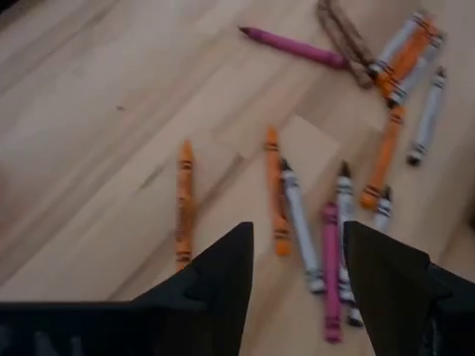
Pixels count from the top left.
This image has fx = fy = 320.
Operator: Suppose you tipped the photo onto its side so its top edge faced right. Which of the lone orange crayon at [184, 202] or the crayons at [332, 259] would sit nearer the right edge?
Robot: The lone orange crayon.
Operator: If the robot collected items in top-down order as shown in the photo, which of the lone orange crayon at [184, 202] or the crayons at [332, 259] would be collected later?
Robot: The crayons.
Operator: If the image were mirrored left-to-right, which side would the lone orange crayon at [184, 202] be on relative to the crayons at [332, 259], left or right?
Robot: Right.
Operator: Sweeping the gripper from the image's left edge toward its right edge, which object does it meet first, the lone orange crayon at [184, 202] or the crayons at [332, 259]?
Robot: The lone orange crayon.
